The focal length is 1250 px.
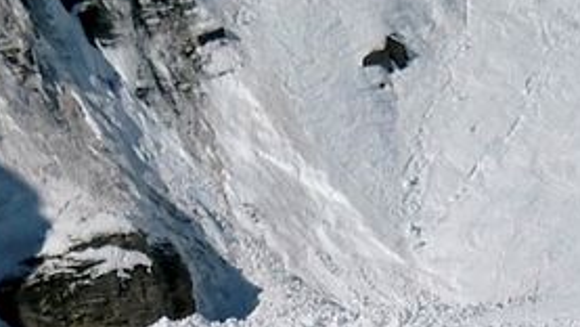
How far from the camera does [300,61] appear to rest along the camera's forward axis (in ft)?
136

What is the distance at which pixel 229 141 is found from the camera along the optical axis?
38.4 m

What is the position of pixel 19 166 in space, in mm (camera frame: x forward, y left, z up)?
(31780, 6800, -85)

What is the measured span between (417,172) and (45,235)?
13.3 metres

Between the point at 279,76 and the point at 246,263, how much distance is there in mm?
8837

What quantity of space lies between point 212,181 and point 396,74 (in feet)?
28.4

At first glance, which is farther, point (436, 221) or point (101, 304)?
point (436, 221)

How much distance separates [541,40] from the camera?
42.6 meters

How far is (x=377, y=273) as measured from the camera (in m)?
35.3

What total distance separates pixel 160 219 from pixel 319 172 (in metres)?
7.14

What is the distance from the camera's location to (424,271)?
35.6m

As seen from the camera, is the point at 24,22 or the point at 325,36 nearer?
the point at 24,22

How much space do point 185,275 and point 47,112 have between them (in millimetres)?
6575

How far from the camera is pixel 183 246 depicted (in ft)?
106

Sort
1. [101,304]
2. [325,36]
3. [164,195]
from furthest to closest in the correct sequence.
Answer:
[325,36]
[164,195]
[101,304]

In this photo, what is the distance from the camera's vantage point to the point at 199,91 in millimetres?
39463

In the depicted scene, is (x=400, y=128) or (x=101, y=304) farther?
(x=400, y=128)

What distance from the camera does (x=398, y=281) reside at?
35.1 meters

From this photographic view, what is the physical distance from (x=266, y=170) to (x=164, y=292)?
30.5 ft

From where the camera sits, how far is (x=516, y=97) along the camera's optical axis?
1600 inches

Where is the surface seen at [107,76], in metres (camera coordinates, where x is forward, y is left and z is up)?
(37.82, 5.45, 2.60)

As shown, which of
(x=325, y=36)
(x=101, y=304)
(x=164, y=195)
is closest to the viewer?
(x=101, y=304)

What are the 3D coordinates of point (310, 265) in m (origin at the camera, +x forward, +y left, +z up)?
(34.95, -0.59, -2.84)
